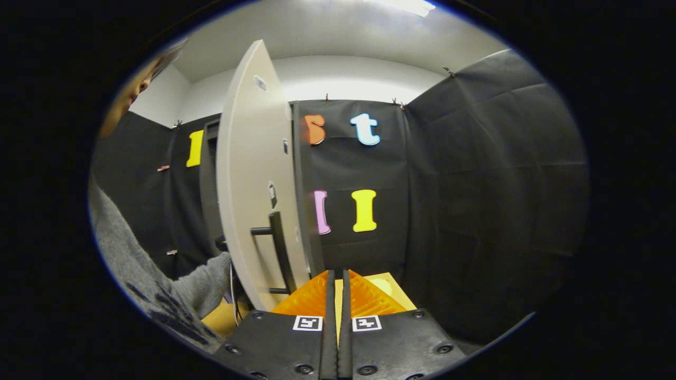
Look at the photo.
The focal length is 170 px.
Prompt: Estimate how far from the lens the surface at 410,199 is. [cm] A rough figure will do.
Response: Roughly 106 cm from the viewpoint.

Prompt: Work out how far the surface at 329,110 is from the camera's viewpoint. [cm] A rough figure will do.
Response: The depth is 104 cm.

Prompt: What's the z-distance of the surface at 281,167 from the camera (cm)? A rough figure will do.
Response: About 34 cm.

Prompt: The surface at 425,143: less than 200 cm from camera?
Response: yes

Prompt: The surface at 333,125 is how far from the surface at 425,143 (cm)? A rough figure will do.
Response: They're about 61 cm apart.

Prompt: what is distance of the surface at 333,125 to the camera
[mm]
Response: Somewhere near 1034 mm.

